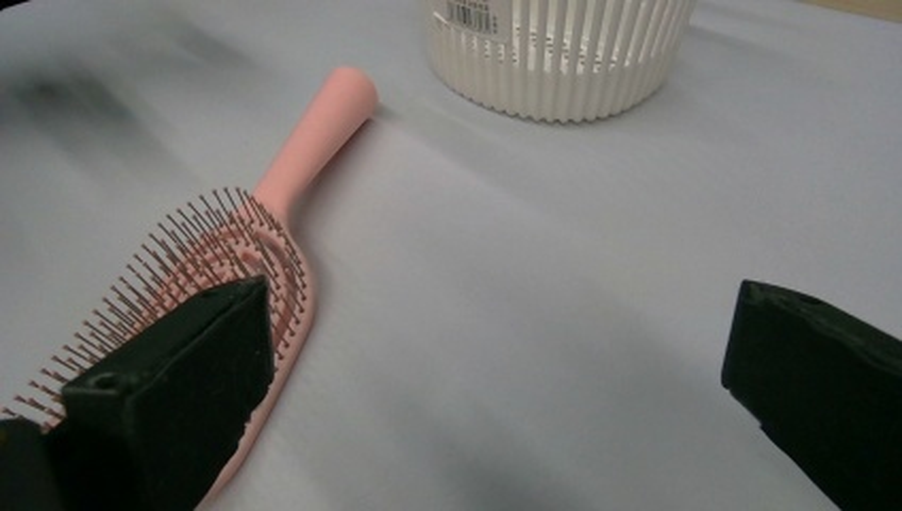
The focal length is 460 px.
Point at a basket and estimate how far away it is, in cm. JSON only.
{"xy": [558, 54], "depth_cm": 21.2}
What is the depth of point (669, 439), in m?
0.14
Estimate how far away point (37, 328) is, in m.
0.20
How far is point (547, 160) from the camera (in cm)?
23.0
